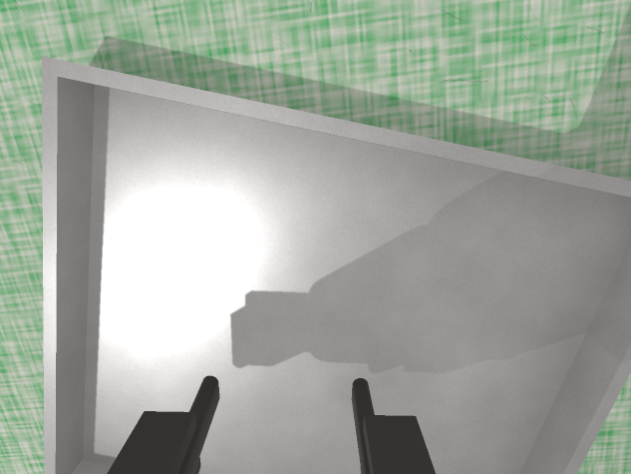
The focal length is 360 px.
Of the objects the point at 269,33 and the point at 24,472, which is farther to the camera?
the point at 24,472

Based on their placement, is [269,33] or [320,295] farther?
[320,295]

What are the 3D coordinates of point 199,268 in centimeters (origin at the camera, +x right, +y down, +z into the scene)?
(-4.5, 1.3, 13.9)

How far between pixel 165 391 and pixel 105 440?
0.139 ft

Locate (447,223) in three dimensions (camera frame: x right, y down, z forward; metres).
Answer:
(0.048, -0.005, 0.131)

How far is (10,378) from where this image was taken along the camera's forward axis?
15.9cm

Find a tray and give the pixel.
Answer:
[328, 290]

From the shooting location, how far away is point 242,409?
157 mm

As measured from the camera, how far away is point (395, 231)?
0.132 m

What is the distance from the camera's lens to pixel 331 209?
131 mm

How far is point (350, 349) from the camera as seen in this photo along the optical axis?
147 mm

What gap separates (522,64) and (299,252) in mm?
100

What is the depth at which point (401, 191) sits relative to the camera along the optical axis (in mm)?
128

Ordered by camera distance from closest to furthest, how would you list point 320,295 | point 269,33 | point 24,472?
point 269,33 < point 320,295 < point 24,472

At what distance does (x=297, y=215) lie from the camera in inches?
5.19

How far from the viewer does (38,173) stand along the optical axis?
0.133 meters

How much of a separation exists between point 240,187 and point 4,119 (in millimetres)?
90

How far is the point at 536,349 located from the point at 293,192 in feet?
0.379
